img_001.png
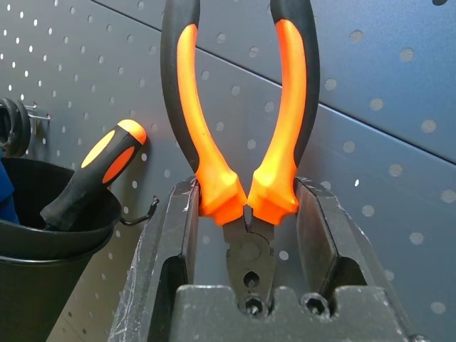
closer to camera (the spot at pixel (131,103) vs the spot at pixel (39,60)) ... The spot at pixel (131,103)
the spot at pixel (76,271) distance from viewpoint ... 17.3 cm
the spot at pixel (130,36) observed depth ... 22.0 cm
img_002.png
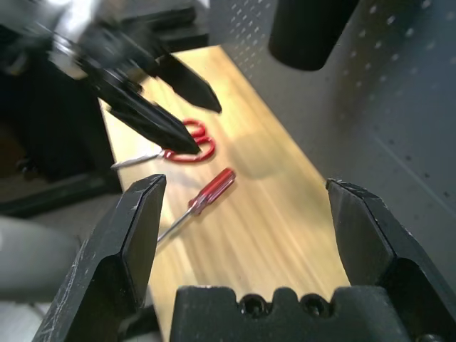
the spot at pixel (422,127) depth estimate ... 27.2 cm
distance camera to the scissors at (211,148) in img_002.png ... 46.3 cm
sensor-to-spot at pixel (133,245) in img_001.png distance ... 24.0 cm
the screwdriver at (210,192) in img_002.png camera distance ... 39.9 cm
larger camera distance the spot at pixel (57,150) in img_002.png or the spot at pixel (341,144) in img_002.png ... The spot at pixel (57,150) in img_002.png
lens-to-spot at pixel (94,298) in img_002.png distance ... 7.1 cm
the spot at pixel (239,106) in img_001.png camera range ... 18.1 cm
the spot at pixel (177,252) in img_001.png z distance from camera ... 9.0 cm
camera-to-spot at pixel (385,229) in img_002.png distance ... 8.6 cm
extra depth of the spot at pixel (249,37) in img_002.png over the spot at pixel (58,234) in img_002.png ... 14.0 cm
